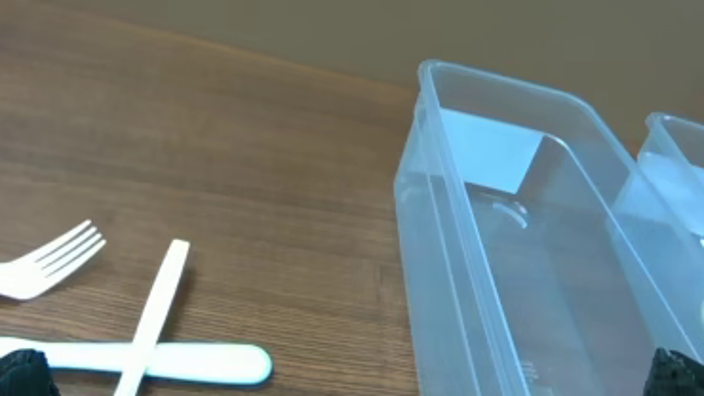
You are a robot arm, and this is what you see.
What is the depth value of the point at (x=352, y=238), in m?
The point at (x=352, y=238) sits about 0.405 m away.
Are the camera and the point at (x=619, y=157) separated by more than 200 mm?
Yep
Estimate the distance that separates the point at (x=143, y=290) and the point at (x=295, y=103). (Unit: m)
~0.255 m
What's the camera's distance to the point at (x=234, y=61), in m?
Roughly 0.569 m.
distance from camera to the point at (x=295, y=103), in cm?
53.6 cm or so.
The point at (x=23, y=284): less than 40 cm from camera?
Yep
